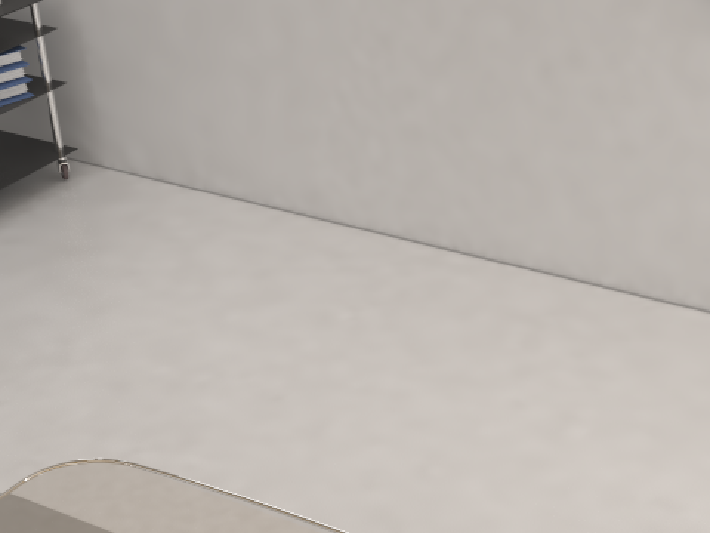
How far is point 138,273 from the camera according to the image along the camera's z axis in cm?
546

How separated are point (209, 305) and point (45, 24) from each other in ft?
5.95

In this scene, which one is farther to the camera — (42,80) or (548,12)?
(42,80)

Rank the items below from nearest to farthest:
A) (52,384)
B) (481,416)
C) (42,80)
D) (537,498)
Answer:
(537,498) < (481,416) < (52,384) < (42,80)

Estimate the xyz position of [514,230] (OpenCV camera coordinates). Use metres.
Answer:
(0.65, -0.15, 5.31)

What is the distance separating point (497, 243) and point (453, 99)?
24.5 inches

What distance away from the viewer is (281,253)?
219 inches

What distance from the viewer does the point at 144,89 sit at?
6056mm

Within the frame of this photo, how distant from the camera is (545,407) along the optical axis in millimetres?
4473

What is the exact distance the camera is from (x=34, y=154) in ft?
20.4

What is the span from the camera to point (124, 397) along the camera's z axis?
4659mm

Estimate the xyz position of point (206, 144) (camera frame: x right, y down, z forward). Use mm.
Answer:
(-661, -544, 6001)

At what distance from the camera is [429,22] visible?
5106 mm

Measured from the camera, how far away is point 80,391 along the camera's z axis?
15.4 ft

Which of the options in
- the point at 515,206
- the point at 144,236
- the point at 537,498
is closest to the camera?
the point at 537,498

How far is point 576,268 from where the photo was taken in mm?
5226

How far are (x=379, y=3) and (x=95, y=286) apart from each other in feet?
5.24

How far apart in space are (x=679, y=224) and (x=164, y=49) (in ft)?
7.90

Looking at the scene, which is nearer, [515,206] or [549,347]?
[549,347]

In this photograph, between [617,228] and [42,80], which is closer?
[617,228]

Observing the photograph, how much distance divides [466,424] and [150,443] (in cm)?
106

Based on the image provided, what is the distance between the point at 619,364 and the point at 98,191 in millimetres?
2688

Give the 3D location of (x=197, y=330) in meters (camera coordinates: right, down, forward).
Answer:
(-0.59, 0.25, 5.04)
